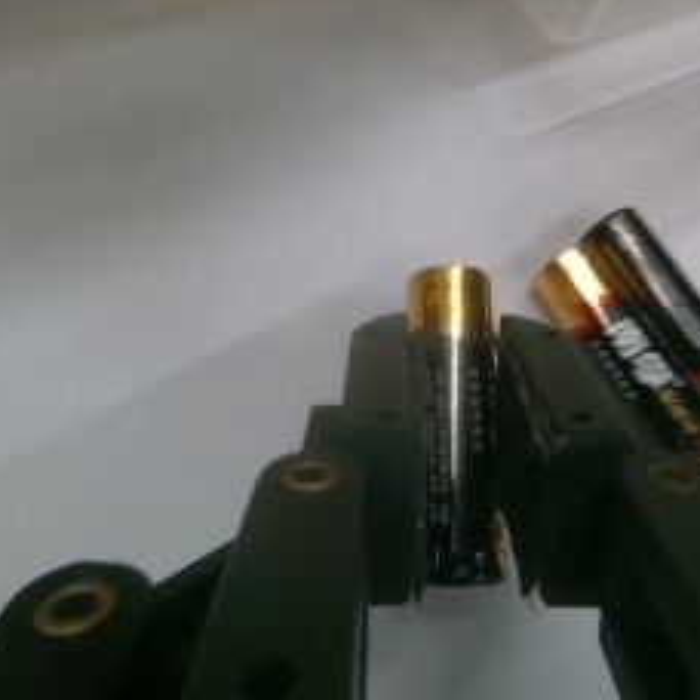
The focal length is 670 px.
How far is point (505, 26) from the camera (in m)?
0.169
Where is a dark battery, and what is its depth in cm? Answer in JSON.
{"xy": [578, 280], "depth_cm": 12.8}
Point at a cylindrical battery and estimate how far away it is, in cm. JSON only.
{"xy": [449, 317], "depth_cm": 9.5}
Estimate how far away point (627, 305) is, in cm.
12.7
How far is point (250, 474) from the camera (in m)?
0.113
